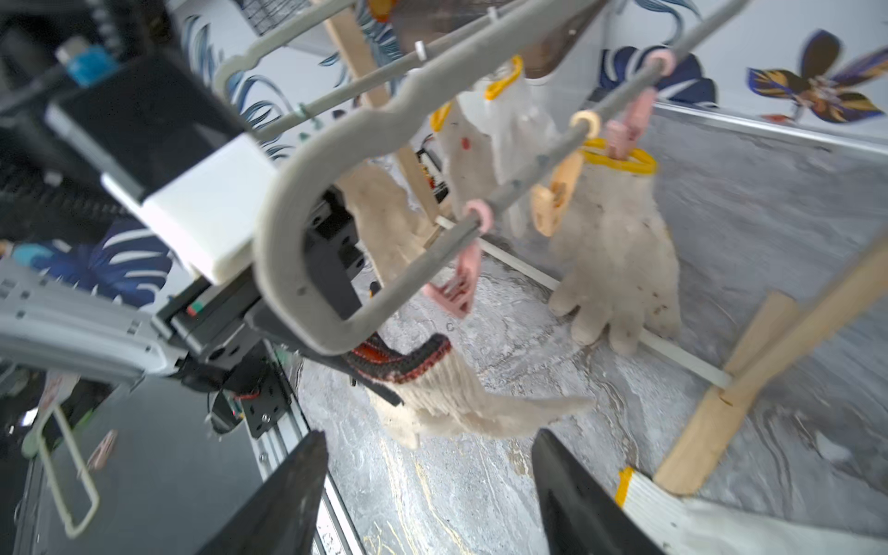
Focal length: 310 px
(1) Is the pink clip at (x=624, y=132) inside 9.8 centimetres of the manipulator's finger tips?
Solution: No.
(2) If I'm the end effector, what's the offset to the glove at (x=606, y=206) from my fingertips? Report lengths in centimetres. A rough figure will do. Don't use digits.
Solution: Fifteen centimetres right, two centimetres up, twenty centimetres forward.
